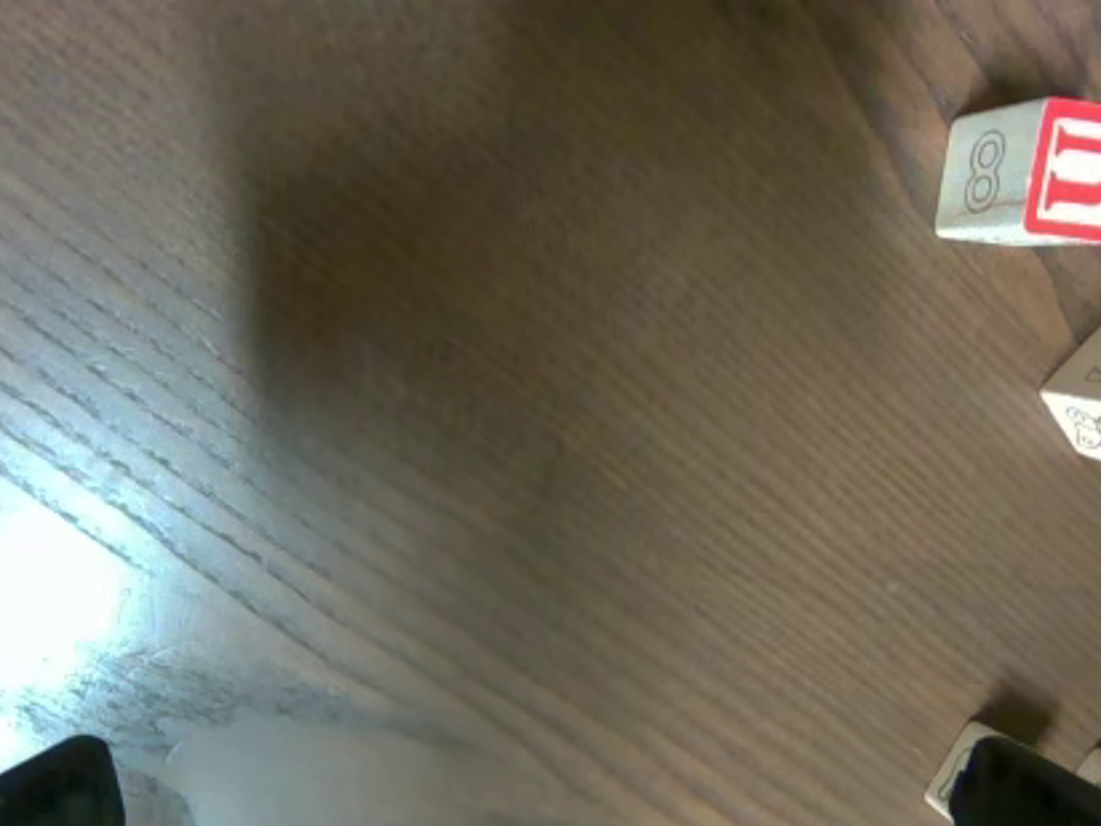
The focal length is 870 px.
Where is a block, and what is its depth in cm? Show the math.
Position in the image: (1043, 156)
Edges: (1040, 100), (1040, 244)
Apparent span = 244 - 100 = 144 px
Physical span ~ 3.2 cm
Distance from the camera = focal length * physical span / apparent span = 870 * 3.2 / 144 = 19.3 cm
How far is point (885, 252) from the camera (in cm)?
22.7
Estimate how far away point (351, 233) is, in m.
0.191
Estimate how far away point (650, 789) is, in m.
0.248
